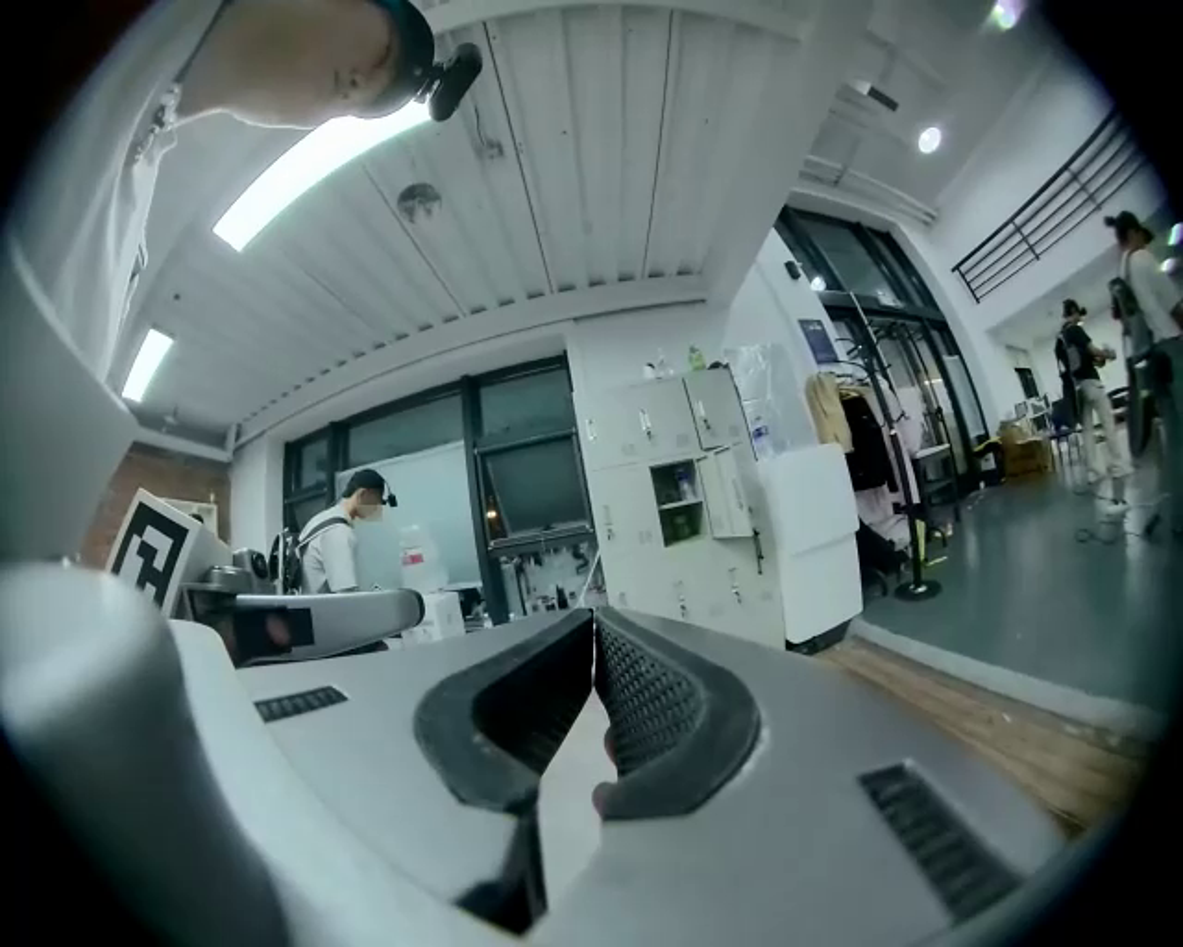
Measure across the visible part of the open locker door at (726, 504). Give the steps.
Physical size ≈ 40.5 cm
Edge pixels: (717, 451), (733, 537)
Size in the image = √((733 − 717)² + (537 − 451)²) = 87 px
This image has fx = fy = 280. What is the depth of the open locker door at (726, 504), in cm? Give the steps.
Depth = focal length × physical size ÷ size in the image = 280 × 40.5 ÷ 87 = 130.3 cm
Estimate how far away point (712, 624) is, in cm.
124.7
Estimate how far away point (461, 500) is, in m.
2.204
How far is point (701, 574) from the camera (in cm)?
129.3
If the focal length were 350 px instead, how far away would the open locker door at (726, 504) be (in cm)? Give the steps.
Depth = focal length × physical size ÷ size in the image = 350 × 40.5 ÷ 87 = 162.9 cm
